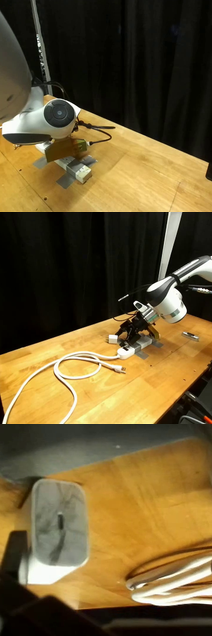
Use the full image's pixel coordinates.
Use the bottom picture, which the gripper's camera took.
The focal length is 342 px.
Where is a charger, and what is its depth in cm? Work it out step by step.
Position in the image: (55, 530)
Opposite edges: (29, 530), (88, 538)
Apparent size = √((88 − 29)² + (538 − 530)²) = 60 px
True size ≈ 2.8 cm
Depth = focal length × true size / apparent size = 342 × 2.8 / 60 = 16.0 cm
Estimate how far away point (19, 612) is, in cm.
8.9
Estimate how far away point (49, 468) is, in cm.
15.4
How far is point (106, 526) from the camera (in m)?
0.227
